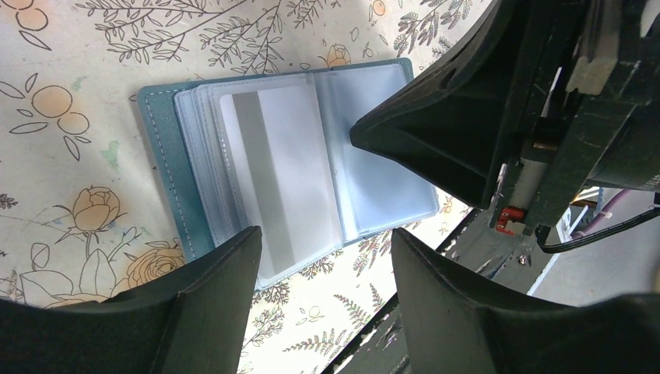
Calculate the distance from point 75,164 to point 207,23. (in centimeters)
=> 8.3 cm
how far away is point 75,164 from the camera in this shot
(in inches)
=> 5.2 in
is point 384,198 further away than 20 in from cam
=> no
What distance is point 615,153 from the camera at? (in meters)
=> 0.099 m
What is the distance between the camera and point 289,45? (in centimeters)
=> 17.5 cm
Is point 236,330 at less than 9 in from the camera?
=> yes
